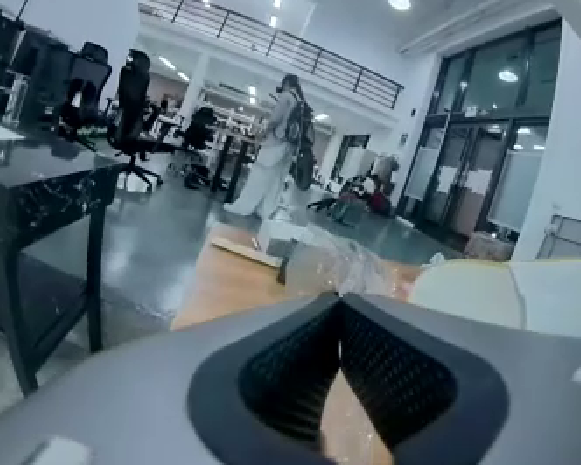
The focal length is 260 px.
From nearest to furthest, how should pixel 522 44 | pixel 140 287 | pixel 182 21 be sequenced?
pixel 140 287 < pixel 522 44 < pixel 182 21

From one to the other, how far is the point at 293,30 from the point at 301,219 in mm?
5173

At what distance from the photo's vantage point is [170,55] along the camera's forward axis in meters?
5.128

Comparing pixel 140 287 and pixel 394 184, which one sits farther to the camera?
pixel 394 184

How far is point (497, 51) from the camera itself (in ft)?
10.486

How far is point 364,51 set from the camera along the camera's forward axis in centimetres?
529.3

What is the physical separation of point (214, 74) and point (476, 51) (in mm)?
6003

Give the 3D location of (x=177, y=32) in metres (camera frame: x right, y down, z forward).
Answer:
(-2.703, -4.202, 4.613)

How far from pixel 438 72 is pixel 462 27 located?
4.186 feet

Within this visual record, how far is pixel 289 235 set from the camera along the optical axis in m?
0.818

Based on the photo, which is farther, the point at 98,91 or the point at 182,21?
the point at 182,21

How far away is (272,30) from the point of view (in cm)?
495.9

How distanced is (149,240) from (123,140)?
36.84 inches

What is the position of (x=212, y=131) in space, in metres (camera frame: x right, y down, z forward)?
(-1.544, -1.860, 4.779)

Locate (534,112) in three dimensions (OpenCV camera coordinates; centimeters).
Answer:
(353.2, -156.1, 254.6)

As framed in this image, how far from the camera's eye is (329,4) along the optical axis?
4.519 meters

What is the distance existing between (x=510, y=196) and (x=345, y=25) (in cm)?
540.5

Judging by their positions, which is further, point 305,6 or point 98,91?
point 305,6

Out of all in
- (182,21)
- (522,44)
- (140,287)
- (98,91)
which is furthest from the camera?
(182,21)

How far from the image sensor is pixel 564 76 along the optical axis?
185.2 cm

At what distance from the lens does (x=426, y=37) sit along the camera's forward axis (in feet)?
14.391

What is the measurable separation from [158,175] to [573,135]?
15.486 feet

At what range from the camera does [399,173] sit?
17.992 ft
